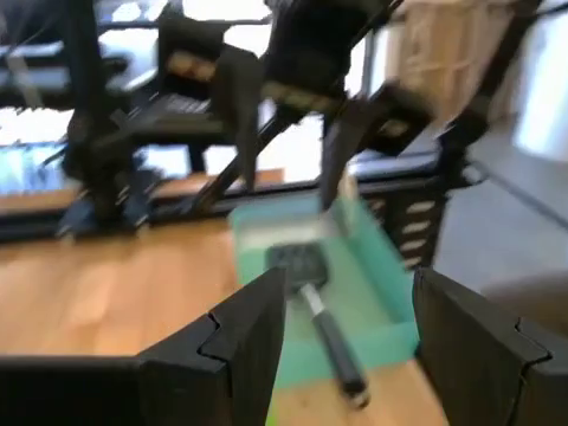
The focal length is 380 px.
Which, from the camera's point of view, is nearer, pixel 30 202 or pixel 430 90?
pixel 30 202

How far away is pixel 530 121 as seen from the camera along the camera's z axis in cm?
292.4

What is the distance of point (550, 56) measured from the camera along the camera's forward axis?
2682 mm

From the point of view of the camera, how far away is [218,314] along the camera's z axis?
76 millimetres

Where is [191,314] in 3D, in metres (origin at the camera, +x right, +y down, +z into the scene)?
(-0.112, 0.123, 0.473)

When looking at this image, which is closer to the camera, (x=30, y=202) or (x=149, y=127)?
(x=30, y=202)

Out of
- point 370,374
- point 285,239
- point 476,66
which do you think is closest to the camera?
point 370,374

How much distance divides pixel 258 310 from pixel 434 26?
141.36 inches

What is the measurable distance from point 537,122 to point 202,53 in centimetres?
338.1

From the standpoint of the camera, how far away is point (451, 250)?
193.1 centimetres

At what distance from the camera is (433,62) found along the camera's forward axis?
10.551ft

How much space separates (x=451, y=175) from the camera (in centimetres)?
70.2

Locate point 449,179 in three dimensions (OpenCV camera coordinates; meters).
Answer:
(0.313, -0.064, 0.703)

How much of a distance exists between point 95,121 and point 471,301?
0.553 metres

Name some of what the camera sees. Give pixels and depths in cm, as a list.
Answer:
- teal tray (381, 272): 48.4 cm

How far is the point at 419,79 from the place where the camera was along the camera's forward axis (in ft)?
10.857

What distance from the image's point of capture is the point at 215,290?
0.507 m

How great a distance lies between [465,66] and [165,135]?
323.0 cm
